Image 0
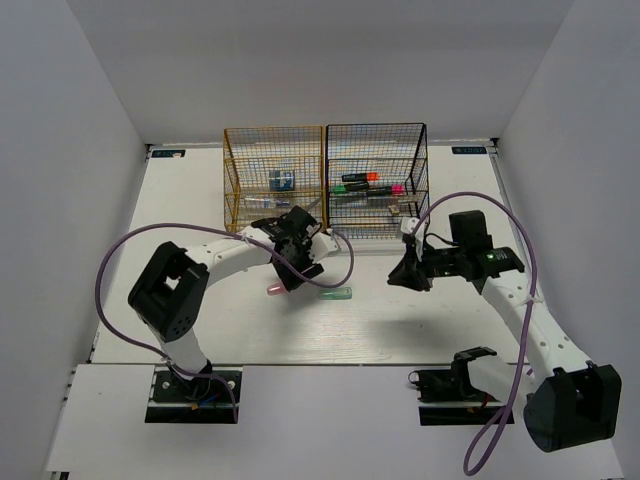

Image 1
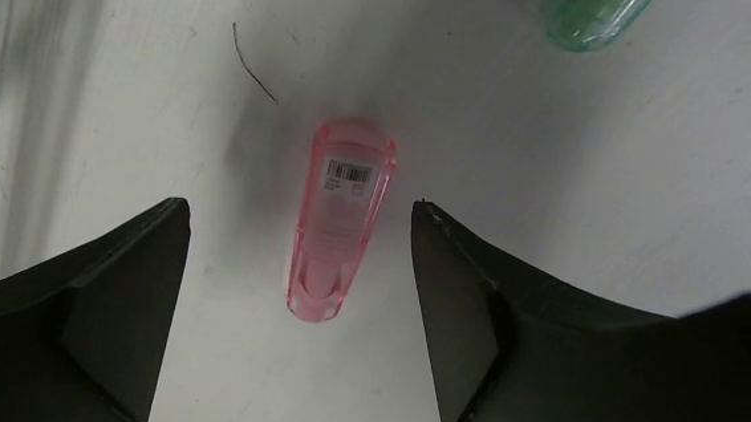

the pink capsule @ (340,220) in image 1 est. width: 26 millimetres.
